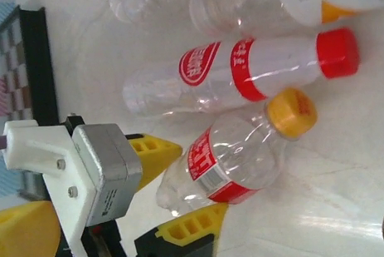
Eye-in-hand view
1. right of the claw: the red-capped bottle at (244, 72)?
Yes.
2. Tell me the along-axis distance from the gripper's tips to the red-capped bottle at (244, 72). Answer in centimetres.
13.6 centimetres.
